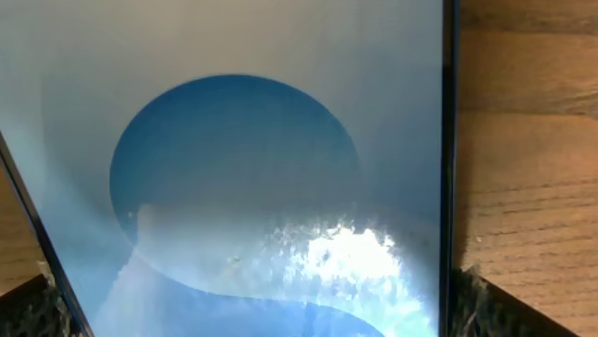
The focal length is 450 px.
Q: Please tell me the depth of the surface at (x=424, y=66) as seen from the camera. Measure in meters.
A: 0.078 m.
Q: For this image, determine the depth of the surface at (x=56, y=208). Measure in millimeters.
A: 82 mm.
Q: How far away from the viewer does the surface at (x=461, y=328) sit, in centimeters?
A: 9.8 cm.
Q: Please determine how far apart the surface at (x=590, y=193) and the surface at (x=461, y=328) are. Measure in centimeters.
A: 3.8 cm.
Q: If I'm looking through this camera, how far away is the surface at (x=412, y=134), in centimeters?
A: 8.3 cm.
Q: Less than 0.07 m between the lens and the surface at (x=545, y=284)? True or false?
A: False.
